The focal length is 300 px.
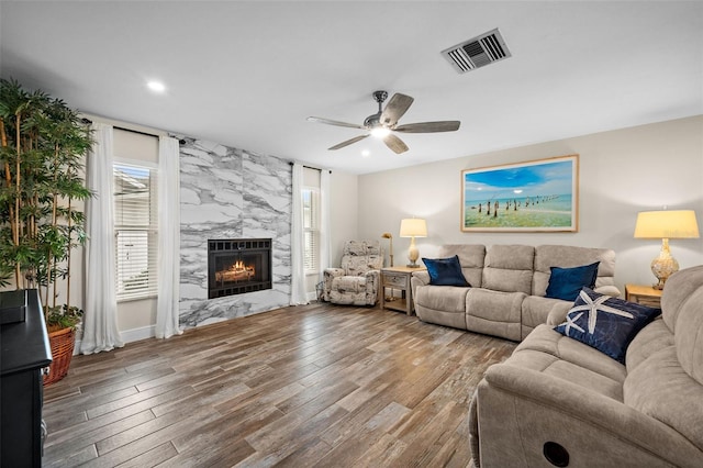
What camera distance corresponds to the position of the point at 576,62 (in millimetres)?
2209

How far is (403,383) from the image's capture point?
2.45 meters

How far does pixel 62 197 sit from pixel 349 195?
4.34 metres

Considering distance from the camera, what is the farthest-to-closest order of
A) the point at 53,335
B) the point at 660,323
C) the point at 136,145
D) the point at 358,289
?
the point at 358,289 > the point at 136,145 > the point at 53,335 > the point at 660,323

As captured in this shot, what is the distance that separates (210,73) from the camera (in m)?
2.36

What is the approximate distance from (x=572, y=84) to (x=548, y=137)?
1.53m

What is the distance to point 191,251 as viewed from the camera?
396 centimetres

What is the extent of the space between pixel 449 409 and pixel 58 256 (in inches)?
133

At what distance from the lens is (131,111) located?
3.06 meters

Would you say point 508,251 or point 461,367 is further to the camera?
point 508,251

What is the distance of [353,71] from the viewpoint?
2.31 m

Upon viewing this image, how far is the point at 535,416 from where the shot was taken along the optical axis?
120 centimetres

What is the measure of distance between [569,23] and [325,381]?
2973mm

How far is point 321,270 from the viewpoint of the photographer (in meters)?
5.58

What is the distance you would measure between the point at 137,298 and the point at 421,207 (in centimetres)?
430

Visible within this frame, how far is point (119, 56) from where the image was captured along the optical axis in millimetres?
2127

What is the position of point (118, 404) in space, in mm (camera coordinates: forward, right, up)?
(2168, -1673, -1224)

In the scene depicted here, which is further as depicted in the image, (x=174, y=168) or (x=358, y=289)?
(x=358, y=289)

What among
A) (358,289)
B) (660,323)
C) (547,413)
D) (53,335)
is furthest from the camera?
(358,289)

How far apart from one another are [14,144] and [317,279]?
4094mm

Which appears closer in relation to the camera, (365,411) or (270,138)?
(365,411)

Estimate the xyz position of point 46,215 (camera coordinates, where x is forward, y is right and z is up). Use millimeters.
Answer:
(2781, -2803, 167)

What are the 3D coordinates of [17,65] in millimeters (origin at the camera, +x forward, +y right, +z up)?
(2215, -2449, 1235)
